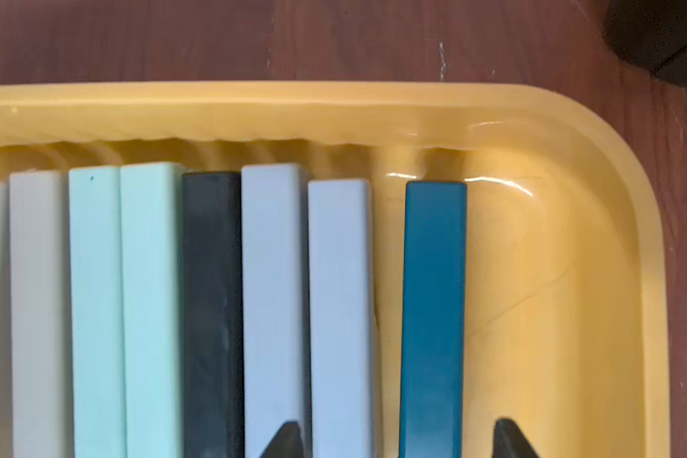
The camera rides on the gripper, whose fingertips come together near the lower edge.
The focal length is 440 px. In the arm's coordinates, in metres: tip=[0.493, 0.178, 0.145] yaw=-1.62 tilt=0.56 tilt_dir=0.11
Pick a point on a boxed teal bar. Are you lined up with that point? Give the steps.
Boxed teal bar: at (433, 349)
Spot straight below the gripper: (429, 345)
Gap right in the image ≈ 0.002 m
Gap up in the image ≈ -0.002 m
Image right, in the arm's axes = (cos(yaw), sin(yaw)) = (cos(-1.62), sin(-1.62)) = (-0.049, -0.999)
Image up, in the arm's axes = (-sin(yaw), cos(yaw)) = (0.999, -0.049)
Move = gap right × image right + gap up × image up = 0.002 × (-0.049, -0.999) + (-0.002) × (0.999, -0.049) = (-0.002, -0.002) m
Goal = tip + move = (0.493, 0.178) + (-0.002, -0.002) = (0.491, 0.176) m
Length of the move = √((-0.002)² + (-0.002)²) = 0.003 m
Lined up (within 0.02 m)? 0.003 < 0.02, so yes
